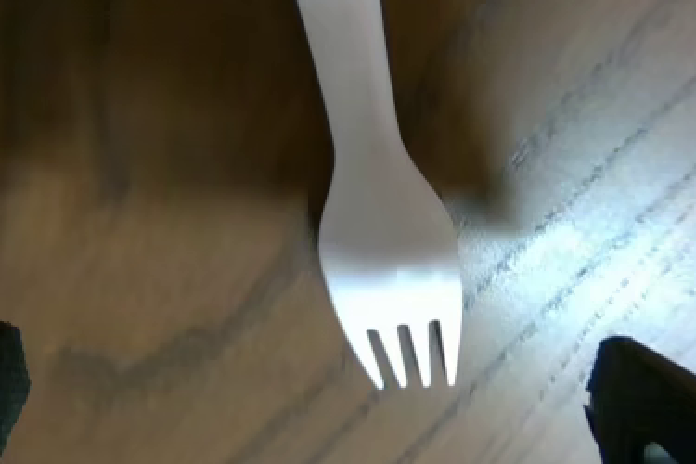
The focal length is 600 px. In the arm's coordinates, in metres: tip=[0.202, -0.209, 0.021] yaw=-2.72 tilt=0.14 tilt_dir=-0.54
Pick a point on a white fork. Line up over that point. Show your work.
White fork: at (388, 236)
Where the gripper would land: (315, 275)
Gap right in the picture ≈ 0.014 m
Gap up in the picture ≈ 0.014 m
Picture right, in the arm's axes = (cos(yaw), sin(yaw)) = (cos(-2.72), sin(-2.72)) = (-0.912, -0.409)
Picture up, in the arm's axes = (-sin(yaw), cos(yaw)) = (0.409, -0.912)
Move = gap right × picture right + gap up × picture up = 0.014 × (-0.912, -0.409) + 0.014 × (0.409, -0.912) = (-0.007, -0.018) m
Goal = tip + move = (0.202, -0.209) + (-0.007, -0.018) = (0.195, -0.227) m
Distance to move = √((-0.007)² + (-0.018)²) = 0.019 m
Lined up already (within 0.02 m)? 0.019 < 0.02, so yes
